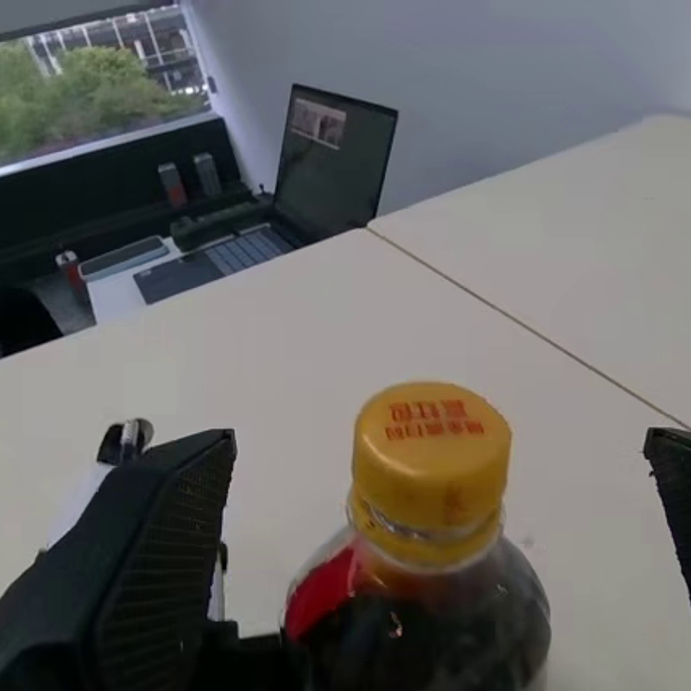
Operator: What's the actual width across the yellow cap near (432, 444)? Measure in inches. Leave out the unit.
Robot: 1
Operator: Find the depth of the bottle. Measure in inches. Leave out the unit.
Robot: 4
